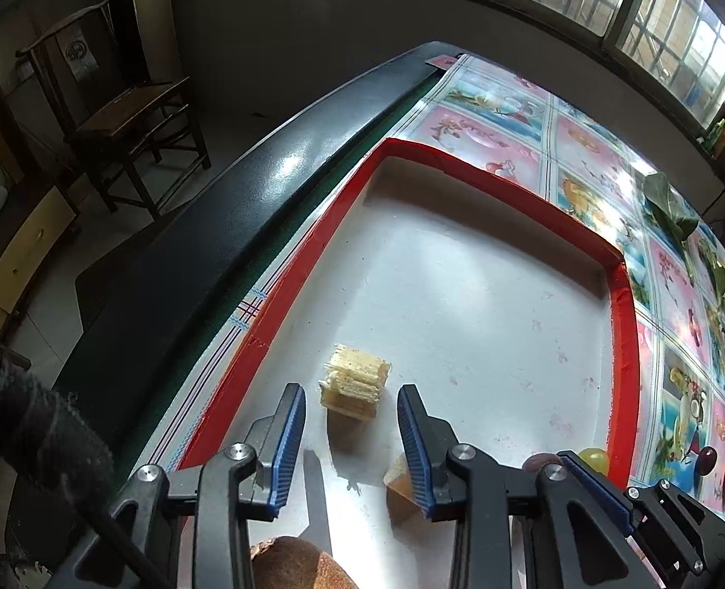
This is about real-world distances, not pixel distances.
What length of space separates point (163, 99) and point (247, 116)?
0.739m

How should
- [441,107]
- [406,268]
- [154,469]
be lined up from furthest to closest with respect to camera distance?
[441,107]
[406,268]
[154,469]

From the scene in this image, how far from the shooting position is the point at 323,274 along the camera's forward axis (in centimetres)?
16.8

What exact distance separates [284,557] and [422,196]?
213 millimetres

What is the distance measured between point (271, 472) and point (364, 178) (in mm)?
168

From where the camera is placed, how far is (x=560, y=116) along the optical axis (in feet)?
1.091

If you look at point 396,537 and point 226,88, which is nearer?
point 396,537

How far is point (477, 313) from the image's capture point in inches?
6.70

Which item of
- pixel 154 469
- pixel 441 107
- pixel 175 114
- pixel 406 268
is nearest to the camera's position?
pixel 154 469

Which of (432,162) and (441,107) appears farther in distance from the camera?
(441,107)

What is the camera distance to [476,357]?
15.7 cm

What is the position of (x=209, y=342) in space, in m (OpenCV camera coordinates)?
(-0.079, 0.024, 0.148)

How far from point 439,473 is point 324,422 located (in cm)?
7.4

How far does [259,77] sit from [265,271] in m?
1.561

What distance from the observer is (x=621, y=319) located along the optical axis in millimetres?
164

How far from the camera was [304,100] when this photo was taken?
1.302 meters

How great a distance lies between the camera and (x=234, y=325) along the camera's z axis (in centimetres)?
15.5

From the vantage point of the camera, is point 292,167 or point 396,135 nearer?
point 292,167

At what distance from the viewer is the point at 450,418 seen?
0.140 metres

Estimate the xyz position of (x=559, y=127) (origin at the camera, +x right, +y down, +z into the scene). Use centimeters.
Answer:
(26.9, -23.0, 32.1)

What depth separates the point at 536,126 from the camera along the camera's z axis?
314 mm

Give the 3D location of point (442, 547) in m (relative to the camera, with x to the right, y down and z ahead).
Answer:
(0.039, 0.117, 0.108)

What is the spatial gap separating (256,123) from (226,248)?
1.689 m
